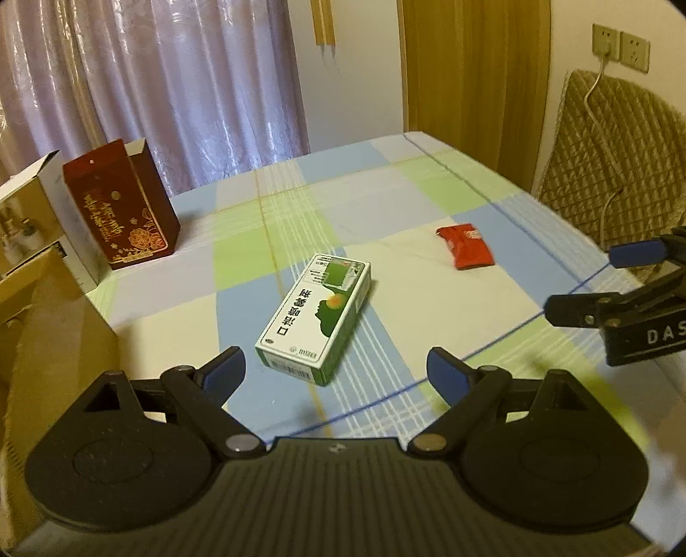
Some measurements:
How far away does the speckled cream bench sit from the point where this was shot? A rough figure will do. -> Not in the image.
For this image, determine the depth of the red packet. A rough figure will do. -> 31 cm.
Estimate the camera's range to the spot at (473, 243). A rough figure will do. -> 31 cm.
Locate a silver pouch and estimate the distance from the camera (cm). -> No silver pouch visible.
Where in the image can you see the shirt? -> Not in frame.
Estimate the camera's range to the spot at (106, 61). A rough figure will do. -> 79 cm.
